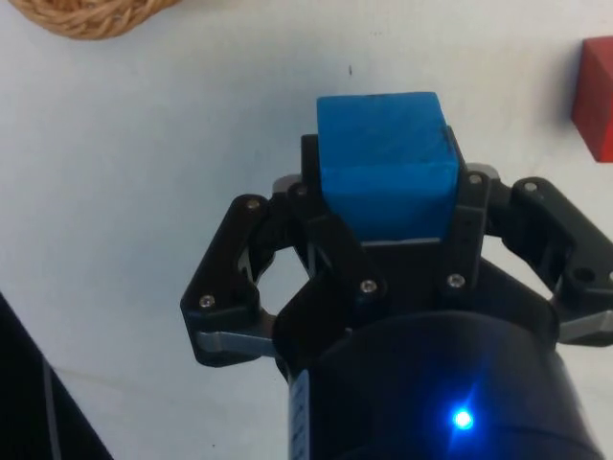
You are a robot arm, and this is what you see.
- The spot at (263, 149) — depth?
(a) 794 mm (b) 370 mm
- (b) 370 mm
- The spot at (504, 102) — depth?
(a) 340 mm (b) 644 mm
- (a) 340 mm
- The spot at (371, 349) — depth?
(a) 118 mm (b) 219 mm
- (a) 118 mm
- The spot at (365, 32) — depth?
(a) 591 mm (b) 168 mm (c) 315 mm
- (c) 315 mm
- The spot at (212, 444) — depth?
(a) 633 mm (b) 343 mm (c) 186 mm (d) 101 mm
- (a) 633 mm
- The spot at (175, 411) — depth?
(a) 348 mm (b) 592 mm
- (b) 592 mm
